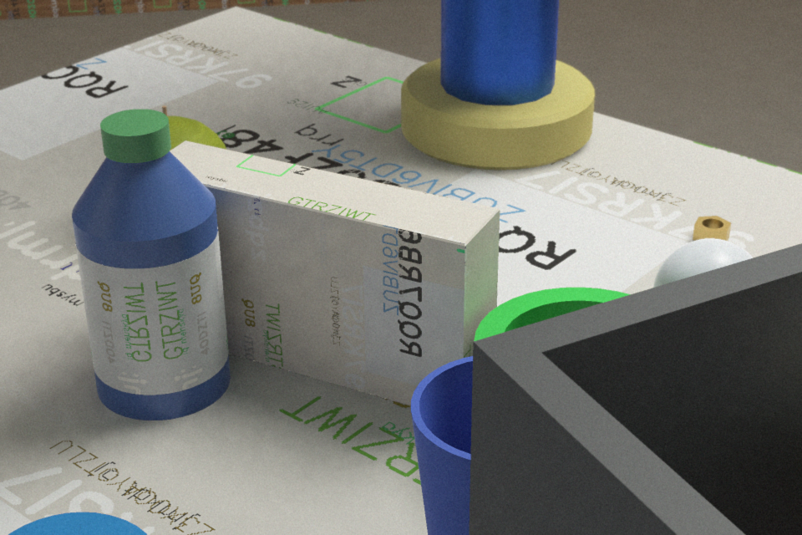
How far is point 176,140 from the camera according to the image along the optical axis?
771 millimetres

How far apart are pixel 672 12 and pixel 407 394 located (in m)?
2.776

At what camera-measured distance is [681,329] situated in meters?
0.402

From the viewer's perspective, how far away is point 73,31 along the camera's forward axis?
317.7cm

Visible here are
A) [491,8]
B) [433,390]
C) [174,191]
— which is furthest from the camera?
[491,8]

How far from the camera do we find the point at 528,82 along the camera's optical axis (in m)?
0.877

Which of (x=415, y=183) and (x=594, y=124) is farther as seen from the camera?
(x=594, y=124)

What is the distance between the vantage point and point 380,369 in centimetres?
64.9

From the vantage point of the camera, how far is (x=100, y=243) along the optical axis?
0.599 m

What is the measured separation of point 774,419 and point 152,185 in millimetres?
292

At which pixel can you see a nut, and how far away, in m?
(712, 228), 0.784 m

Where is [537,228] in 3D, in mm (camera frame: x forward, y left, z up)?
(807, -81, 23)

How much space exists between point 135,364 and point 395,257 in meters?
0.131

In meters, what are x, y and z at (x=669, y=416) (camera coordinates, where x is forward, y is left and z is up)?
(0.418, -0.083, -0.046)

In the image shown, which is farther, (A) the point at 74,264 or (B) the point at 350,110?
(B) the point at 350,110

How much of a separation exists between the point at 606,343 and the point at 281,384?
305 mm

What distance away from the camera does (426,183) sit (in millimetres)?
861

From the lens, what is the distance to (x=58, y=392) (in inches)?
26.13
